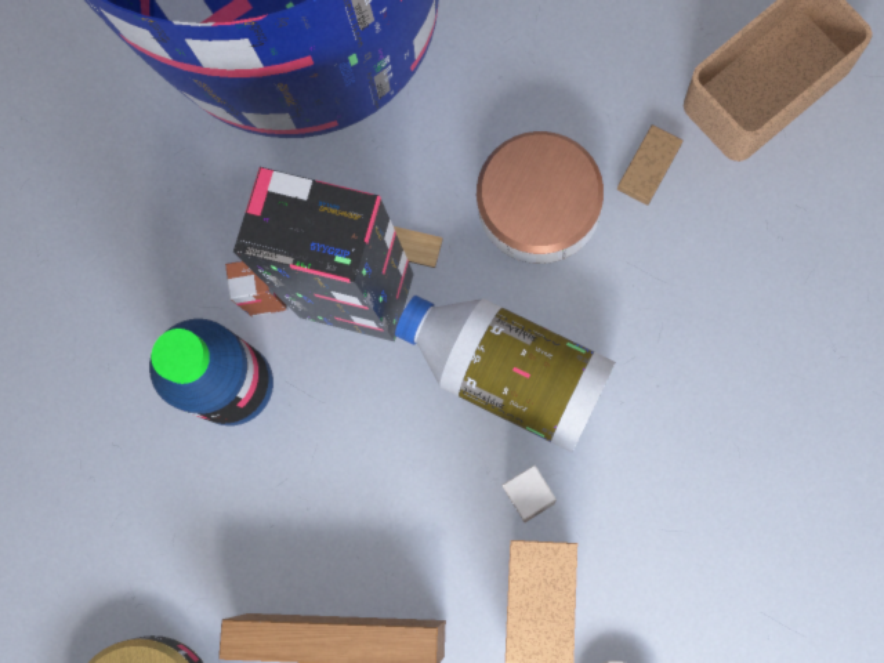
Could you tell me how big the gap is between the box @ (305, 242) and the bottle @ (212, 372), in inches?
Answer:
1.4 in
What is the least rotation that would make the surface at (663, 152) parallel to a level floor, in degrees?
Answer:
0°
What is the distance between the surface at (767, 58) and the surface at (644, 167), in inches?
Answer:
4.8 in
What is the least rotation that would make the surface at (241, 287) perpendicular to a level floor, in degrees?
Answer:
89°
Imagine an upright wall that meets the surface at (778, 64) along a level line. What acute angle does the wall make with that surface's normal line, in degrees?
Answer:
0°
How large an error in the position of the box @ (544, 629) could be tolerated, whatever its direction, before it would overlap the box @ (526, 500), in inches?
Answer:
0.5 in
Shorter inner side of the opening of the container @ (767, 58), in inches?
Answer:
2.2 in
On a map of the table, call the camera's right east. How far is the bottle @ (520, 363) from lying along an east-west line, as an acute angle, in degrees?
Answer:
27°
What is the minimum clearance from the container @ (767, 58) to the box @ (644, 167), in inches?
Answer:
0.7 in
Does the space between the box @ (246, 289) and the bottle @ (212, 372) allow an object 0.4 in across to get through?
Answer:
yes
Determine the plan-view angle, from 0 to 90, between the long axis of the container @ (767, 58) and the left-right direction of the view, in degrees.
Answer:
40°
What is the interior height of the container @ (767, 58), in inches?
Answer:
1.8 in
